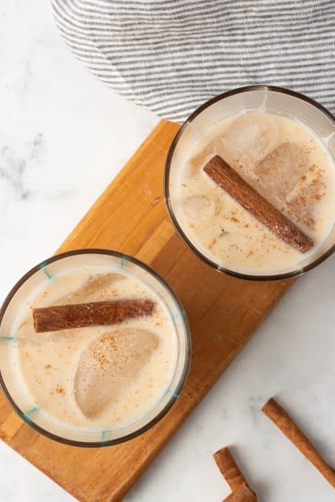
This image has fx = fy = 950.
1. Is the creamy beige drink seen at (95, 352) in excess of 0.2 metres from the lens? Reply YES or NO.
YES
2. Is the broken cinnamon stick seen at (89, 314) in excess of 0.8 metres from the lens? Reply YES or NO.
NO
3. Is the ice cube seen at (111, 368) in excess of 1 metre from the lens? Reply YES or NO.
NO
